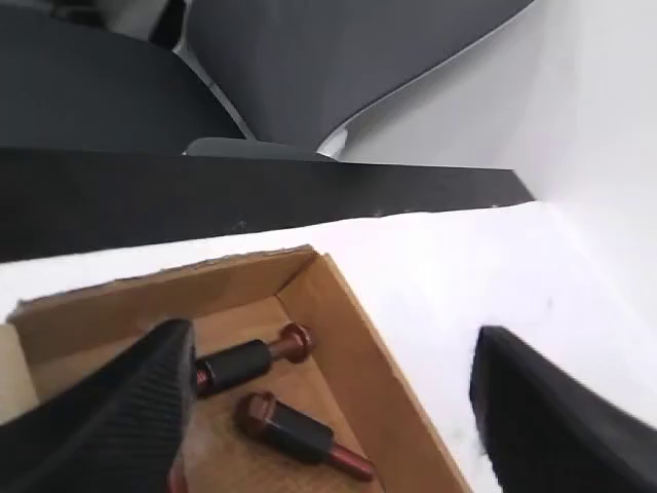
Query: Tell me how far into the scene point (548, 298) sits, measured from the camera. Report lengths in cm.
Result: Around 51 centimeters.
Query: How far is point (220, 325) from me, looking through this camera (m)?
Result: Around 0.25 meters.
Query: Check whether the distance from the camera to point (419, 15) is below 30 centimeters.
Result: No.
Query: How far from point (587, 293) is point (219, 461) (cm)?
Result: Around 51 centimeters.
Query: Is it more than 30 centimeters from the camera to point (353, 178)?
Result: Yes.
